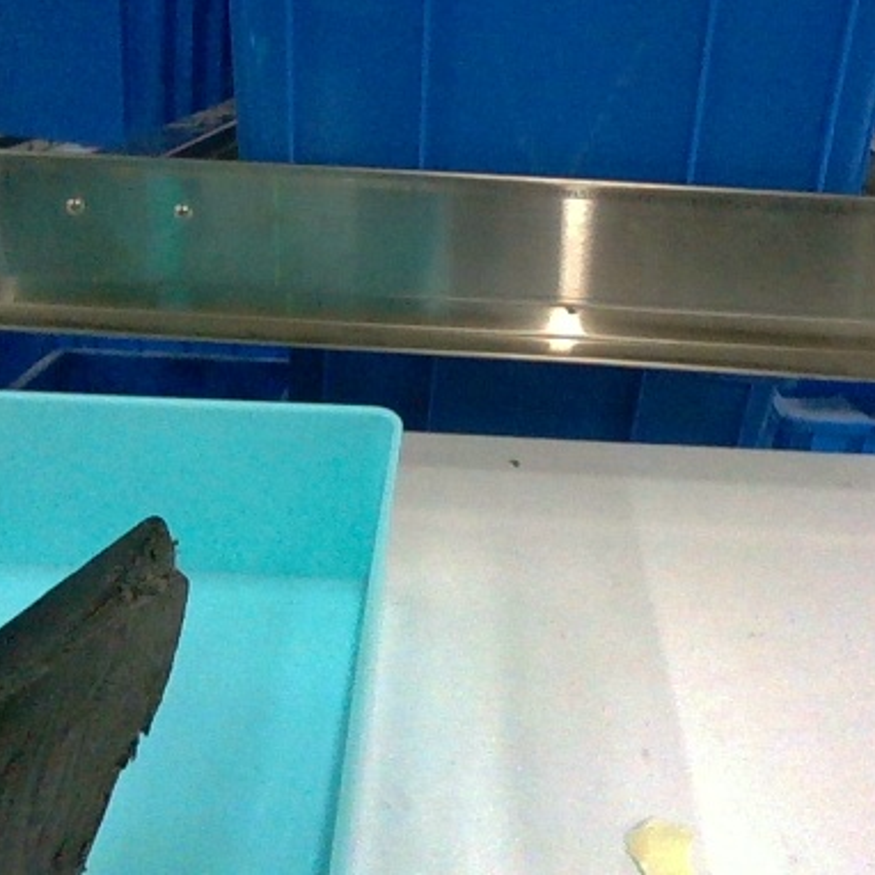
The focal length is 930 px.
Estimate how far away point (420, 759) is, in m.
0.38
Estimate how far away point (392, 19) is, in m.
0.45
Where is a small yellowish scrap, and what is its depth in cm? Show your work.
Pixel: (663, 844)
Edges: (626, 846), (697, 846)
Span in pixels = 697 - 626 = 71 px
True span ≈ 2.8 cm
Distance = focal length · true span / span in pixels = 930 · 2.8 / 71 = 36.7 cm
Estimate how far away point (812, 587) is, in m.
0.49
